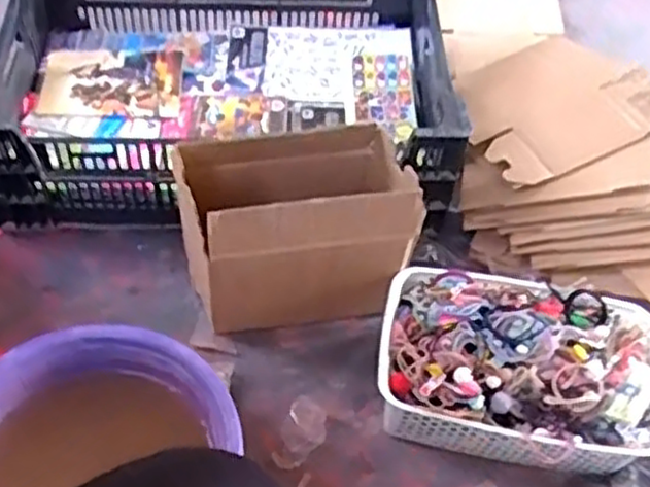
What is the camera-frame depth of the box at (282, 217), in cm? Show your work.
Opposite edges: (182, 238), (424, 208)
Physical span parallel to the image plane ≈ 28.2 cm
Span in pixels = sqrt((424 - 182)^2 + (238 - 208)^2) = 244 px
Focal length ≈ 770 px
Depth = focal length * physical span / span in pixels = 770 * 28.2 / 244 = 89.0 cm
